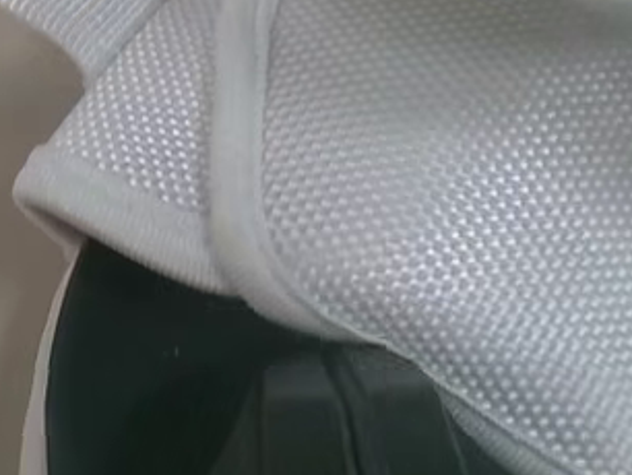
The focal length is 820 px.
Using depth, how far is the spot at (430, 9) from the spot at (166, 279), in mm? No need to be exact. 42 mm
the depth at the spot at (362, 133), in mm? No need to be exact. 91 mm
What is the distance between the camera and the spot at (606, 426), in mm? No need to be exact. 87 mm
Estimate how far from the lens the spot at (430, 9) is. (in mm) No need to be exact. 94 mm
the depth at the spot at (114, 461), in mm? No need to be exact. 85 mm
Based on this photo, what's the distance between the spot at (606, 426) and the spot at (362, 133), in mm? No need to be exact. 41 mm
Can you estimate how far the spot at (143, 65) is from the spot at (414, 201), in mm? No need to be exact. 37 mm
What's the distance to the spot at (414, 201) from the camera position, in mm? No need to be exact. 89 mm
